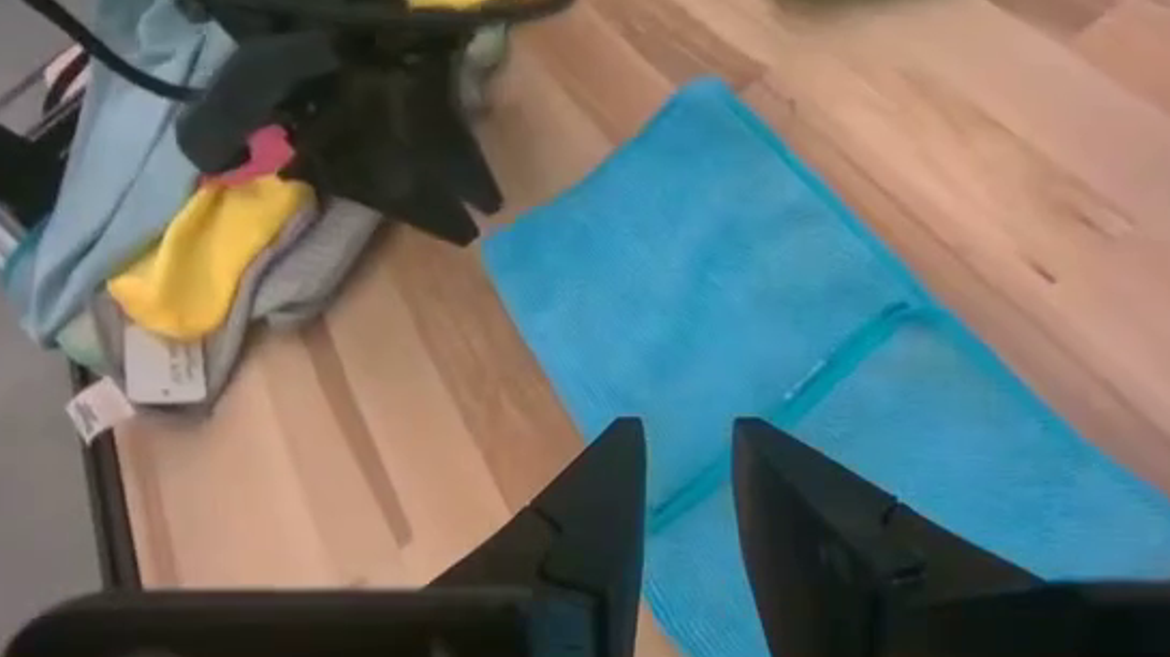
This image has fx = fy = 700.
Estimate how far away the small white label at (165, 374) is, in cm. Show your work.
Real size: about 3.5 cm
Opposite edges: (165, 338), (165, 402)
Apparent size = 402 - 338 = 64 px
Depth = focal length * real size / apparent size = 700 * 3.5 / 64 = 38.3 cm
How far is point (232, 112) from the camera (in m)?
0.225
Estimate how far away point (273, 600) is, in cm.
3.5
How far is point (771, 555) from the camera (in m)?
0.090
